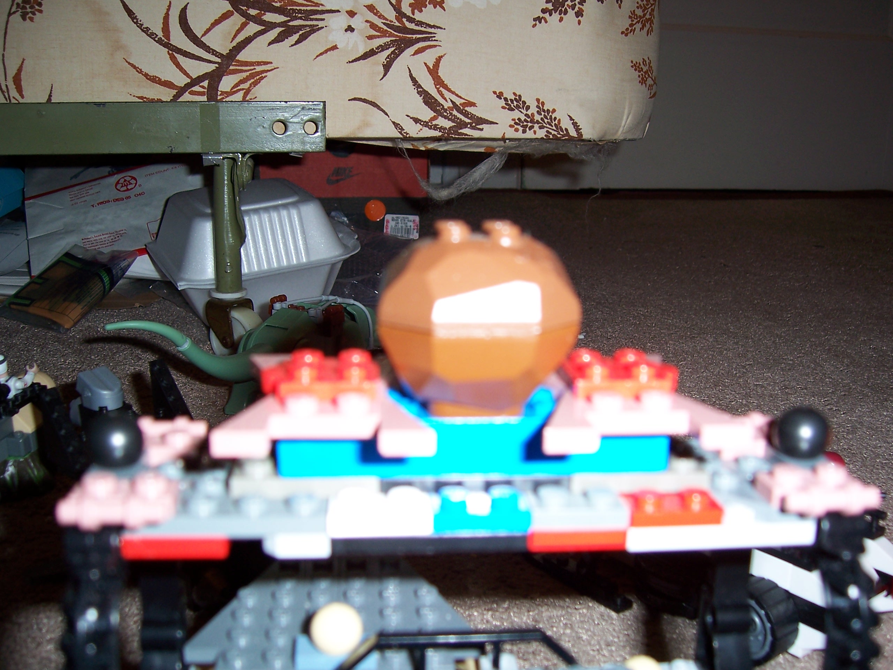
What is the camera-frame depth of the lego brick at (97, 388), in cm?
36.2
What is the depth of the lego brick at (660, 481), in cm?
16.2
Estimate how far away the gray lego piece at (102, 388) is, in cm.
36.2
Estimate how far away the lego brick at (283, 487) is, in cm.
15.5
